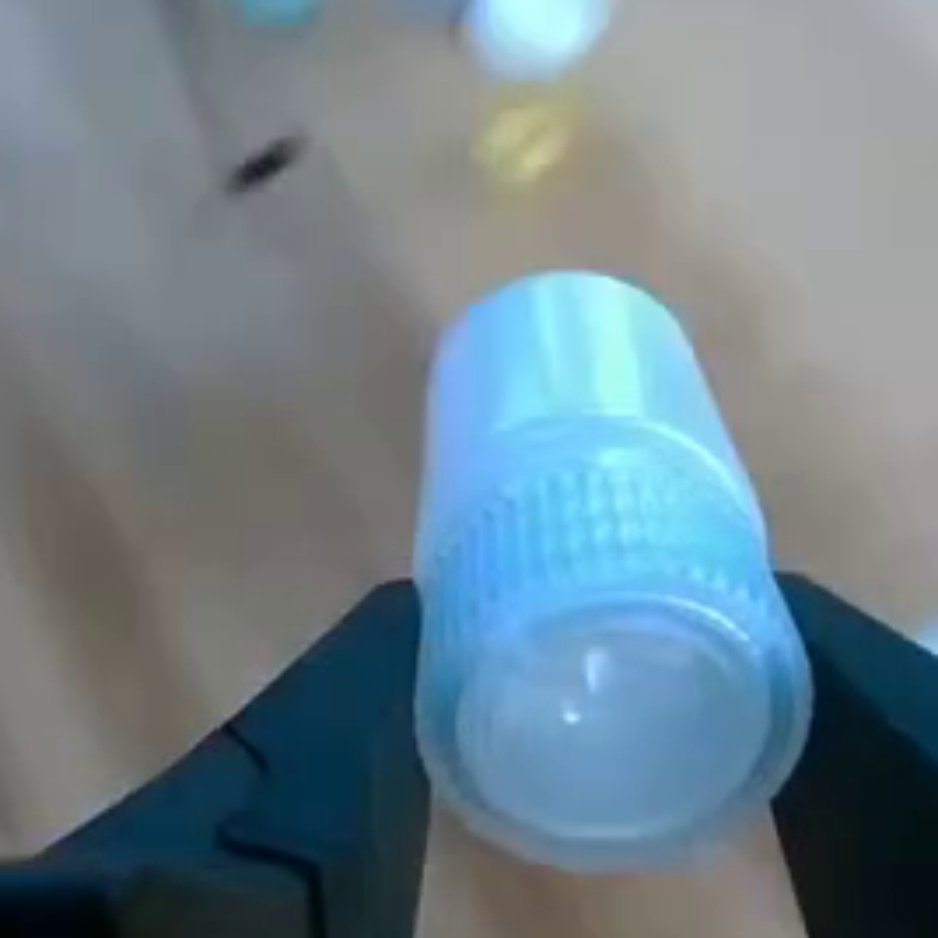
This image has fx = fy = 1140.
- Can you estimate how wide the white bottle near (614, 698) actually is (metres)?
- Something like 0.029 metres.
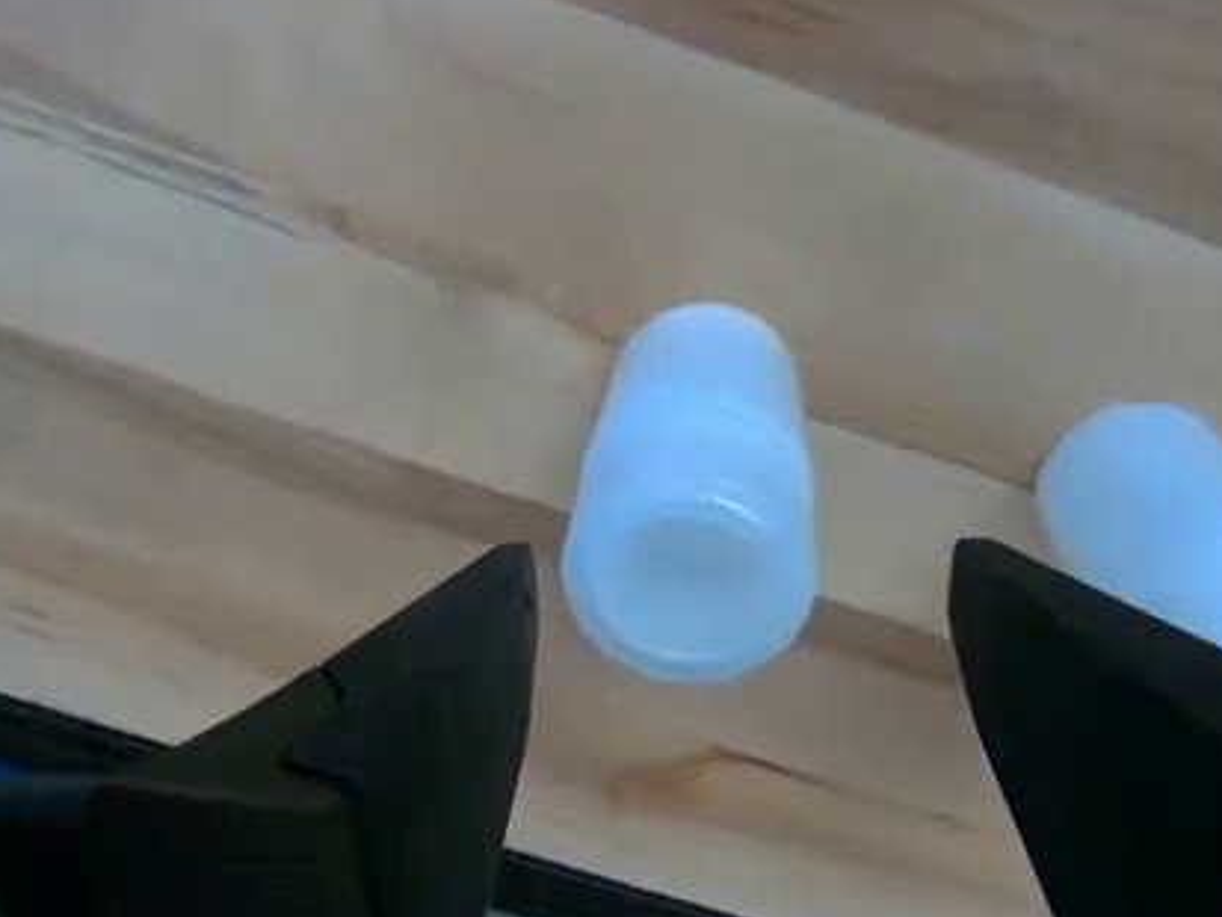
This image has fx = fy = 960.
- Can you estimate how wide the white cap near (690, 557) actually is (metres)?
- Something like 0.030 metres.
